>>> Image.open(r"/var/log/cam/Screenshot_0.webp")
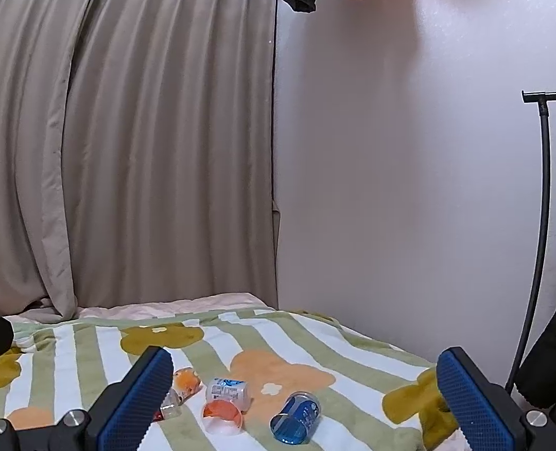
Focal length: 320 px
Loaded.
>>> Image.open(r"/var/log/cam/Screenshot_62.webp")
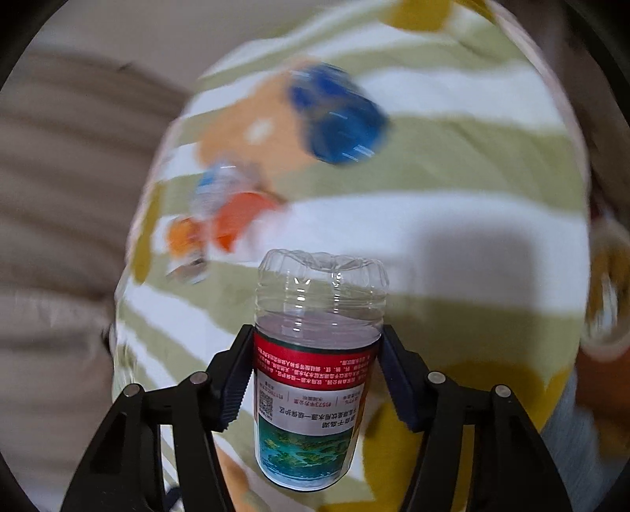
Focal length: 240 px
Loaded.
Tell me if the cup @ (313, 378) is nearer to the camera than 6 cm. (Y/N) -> N.
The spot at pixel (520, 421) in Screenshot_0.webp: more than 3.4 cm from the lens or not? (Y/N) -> Y.
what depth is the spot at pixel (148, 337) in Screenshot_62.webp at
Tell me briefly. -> That's 40.8 cm.
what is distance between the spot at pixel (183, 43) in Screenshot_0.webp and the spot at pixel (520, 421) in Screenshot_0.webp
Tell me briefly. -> Close to 159.4 cm.
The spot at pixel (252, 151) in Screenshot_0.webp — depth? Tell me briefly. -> Close to 145.7 cm.
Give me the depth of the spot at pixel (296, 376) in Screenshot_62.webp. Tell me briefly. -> The depth is 8.4 cm.
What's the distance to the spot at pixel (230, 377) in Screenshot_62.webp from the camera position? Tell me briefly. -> Depth: 7.8 cm.
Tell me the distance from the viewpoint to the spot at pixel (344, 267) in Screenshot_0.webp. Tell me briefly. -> Roughly 110.3 cm.
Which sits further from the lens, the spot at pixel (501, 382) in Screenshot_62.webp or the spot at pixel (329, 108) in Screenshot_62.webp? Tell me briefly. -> I think the spot at pixel (329, 108) in Screenshot_62.webp.
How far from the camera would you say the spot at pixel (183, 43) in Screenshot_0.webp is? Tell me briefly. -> 125.6 cm.
